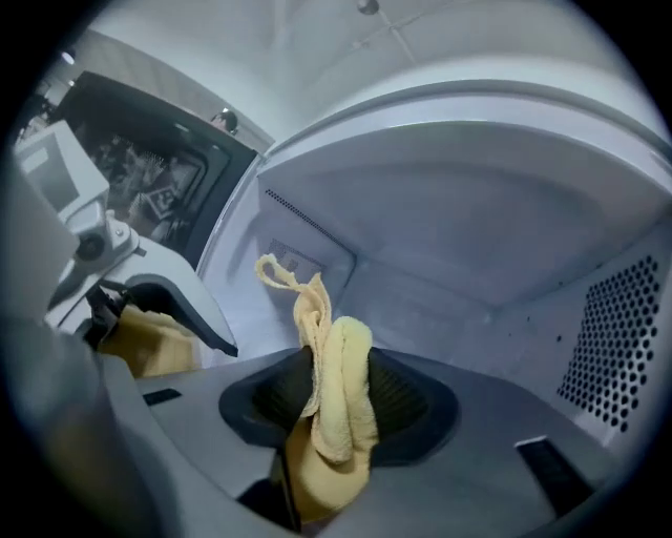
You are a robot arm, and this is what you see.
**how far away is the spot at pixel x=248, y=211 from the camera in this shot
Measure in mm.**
168 mm

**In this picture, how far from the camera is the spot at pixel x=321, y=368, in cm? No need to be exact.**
9 cm

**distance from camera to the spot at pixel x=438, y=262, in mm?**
177 mm

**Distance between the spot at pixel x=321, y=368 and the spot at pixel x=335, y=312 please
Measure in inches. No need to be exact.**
11 in

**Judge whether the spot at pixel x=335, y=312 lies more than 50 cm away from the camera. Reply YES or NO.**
NO

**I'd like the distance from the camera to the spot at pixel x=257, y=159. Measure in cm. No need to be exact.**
16 cm

